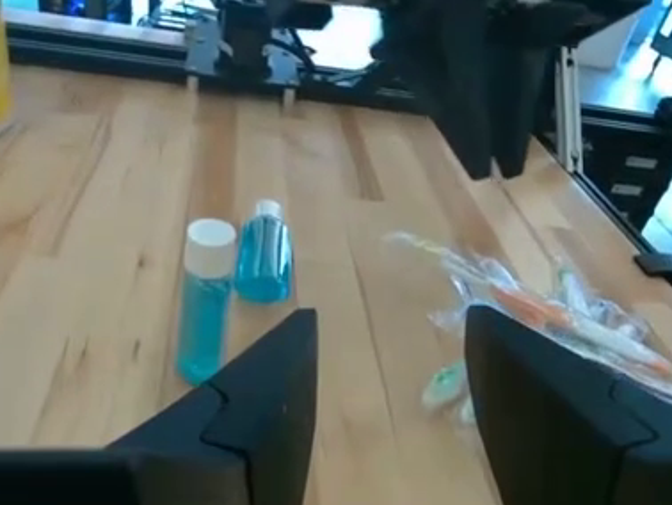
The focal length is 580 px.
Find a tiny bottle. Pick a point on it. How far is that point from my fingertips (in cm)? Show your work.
Where the fingertips would meet: pixel (398, 329), depth ≈ 11.0 cm
Tiny bottle: pixel (208, 251), depth ≈ 26.2 cm
Forward = object depth − fingertip depth = 26.2 − 11.0 = 15.2 cm
Right of the fingertips ≈ -7.2 cm
Down from the fingertips ≈ -0.9 cm
Total distance = √(forward² + right² + down²) = √(15.2² + (-7.2)² + (-0.9)²) = 16.8 cm
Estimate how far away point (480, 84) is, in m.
0.246
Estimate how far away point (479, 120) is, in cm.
24.8
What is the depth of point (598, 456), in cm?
6.2
